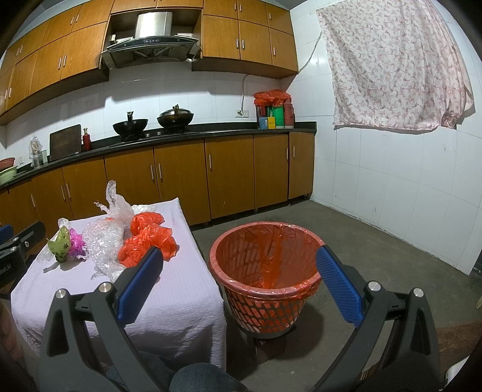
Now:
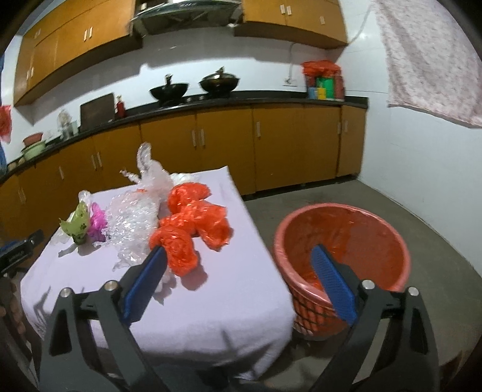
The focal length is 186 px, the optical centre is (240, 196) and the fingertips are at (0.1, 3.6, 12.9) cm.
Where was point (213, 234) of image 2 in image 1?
[163, 249]
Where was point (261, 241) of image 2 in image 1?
[198, 252]
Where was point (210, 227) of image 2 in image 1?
[160, 243]
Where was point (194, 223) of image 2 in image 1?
[149, 242]
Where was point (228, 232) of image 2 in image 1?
[175, 247]
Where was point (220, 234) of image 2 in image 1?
[169, 249]
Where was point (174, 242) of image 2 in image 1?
[135, 252]
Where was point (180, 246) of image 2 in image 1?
[139, 255]
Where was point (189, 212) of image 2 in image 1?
[146, 233]
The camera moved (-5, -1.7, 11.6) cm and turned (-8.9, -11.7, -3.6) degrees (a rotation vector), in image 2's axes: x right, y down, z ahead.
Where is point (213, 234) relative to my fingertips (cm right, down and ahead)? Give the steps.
In image 1: (163, 249)
Lens distortion: too large to triangulate
Estimated depth ≈ 31.3 cm
Right of the camera = (x - centre x) · depth / focal length = (213 - 240) · 31.3 / 186 = -4.5 cm
Down from the camera = (y - centre y) · depth / focal length = (234 - 196) · 31.3 / 186 = 6.4 cm
From the fingertips = (right, down, depth) - fingertips = (-4.5, 6.4, 31.3) - (0.1, 3.6, 12.9) = (-4.6, 2.8, 18.4) cm
Between the fingers? no
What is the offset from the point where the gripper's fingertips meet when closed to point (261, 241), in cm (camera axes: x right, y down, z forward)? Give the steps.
In image 1: (198, 252)
Lens distortion: too large to triangulate
Estimated depth ≈ 30.8 cm
Right of the camera = (x - centre x) · depth / focal length = (261 - 240) · 30.8 / 186 = 3.5 cm
Down from the camera = (y - centre y) · depth / focal length = (241 - 196) · 30.8 / 186 = 7.5 cm
From the fingertips = (right, down, depth) - fingertips = (3.5, 7.5, 30.8) - (0.1, 3.6, 12.9) = (3.4, 3.9, 17.9) cm
Between the fingers? no
